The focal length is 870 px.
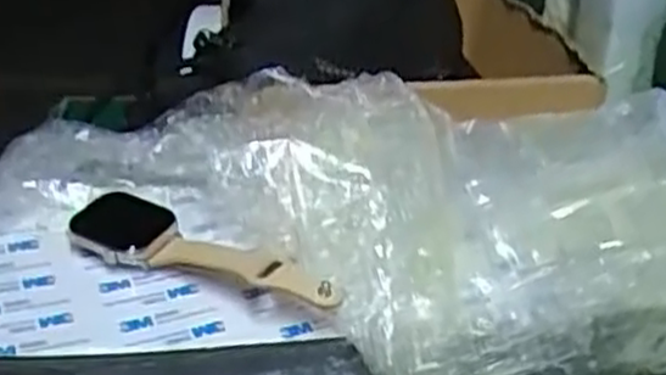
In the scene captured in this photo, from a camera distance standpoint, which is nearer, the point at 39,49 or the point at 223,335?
the point at 223,335

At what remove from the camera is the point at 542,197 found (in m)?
0.402

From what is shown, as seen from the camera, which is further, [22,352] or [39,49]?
[39,49]

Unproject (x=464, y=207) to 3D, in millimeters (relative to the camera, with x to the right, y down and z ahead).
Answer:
(58, 9, 381)

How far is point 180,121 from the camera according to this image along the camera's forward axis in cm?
41.5

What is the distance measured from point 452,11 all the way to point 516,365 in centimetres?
26.9

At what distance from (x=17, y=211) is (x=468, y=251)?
7.91 inches

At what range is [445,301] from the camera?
13.69 inches

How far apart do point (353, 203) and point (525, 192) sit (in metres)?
0.086

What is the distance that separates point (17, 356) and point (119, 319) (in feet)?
0.135

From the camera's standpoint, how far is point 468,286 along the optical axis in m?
0.358

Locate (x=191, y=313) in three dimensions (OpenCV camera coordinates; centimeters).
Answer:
(-5.6, 5.0, 34.8)

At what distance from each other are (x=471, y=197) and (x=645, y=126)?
0.111 meters

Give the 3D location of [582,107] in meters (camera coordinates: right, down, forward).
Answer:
(0.130, -0.042, 0.450)

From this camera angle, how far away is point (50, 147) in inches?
16.40

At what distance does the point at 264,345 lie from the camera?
13.20 inches

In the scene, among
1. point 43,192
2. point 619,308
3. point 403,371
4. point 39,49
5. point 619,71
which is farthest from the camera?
point 39,49

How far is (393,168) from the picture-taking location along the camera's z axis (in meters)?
0.382

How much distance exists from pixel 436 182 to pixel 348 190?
0.039m

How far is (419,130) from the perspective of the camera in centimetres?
38.5

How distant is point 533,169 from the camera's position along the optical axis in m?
0.416

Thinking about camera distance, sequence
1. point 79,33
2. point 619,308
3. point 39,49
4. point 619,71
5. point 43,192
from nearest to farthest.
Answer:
point 619,308
point 43,192
point 619,71
point 79,33
point 39,49

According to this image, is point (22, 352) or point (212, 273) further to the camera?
point (212, 273)
